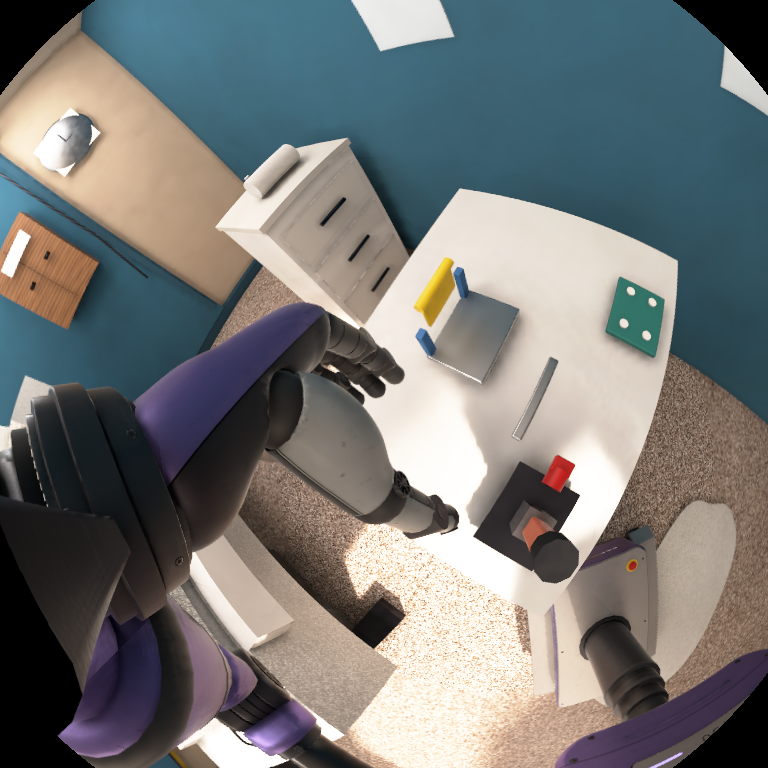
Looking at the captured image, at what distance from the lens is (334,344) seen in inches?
9.26

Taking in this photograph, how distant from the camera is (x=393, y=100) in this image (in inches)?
26.64

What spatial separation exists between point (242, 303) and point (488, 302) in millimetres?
2326

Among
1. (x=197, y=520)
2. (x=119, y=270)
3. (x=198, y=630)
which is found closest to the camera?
(x=197, y=520)

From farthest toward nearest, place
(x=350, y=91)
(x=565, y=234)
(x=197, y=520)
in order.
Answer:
1. (x=350, y=91)
2. (x=565, y=234)
3. (x=197, y=520)

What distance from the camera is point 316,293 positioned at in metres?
1.324

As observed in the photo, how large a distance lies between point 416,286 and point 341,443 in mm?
453

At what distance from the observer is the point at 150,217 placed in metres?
1.345

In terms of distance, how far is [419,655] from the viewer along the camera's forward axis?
0.952 meters

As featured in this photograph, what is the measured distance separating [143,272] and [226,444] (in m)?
2.303

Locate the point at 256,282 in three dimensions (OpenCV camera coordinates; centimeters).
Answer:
(-110.2, -87.7, 223.4)

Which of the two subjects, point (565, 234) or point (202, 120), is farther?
point (202, 120)

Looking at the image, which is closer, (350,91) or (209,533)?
(209,533)

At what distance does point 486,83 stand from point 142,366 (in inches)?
104.21

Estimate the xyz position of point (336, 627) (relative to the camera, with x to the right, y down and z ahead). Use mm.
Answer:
(-170, 872, 770)

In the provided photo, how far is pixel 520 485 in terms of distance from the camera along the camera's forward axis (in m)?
0.337

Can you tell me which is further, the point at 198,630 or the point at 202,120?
the point at 202,120

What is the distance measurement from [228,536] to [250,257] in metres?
2.217

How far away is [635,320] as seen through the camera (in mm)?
327

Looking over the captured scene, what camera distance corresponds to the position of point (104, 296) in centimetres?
127.2

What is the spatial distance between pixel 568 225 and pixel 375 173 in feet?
3.528

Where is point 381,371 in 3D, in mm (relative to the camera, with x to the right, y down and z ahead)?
(-3, -14, 319)

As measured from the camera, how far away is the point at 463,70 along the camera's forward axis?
45.6 centimetres
